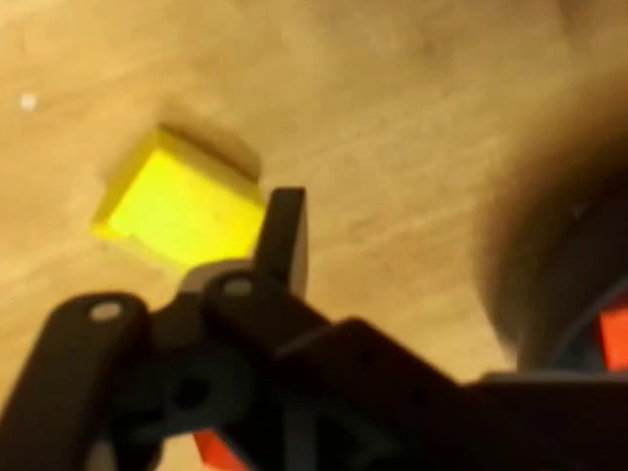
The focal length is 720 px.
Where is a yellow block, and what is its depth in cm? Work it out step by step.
Pixel: (181, 210)
Edges: (159, 262), (210, 154)
Span in pixels = sqrt((210 - 159)^2 + (262 - 154)^2) = 119 px
Real span ≈ 3.6 cm
Depth = focal length * real span / span in pixels = 720 * 3.6 / 119 = 21.8 cm
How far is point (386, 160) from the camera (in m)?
0.246
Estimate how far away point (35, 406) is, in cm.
8.7
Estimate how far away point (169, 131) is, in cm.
23.0
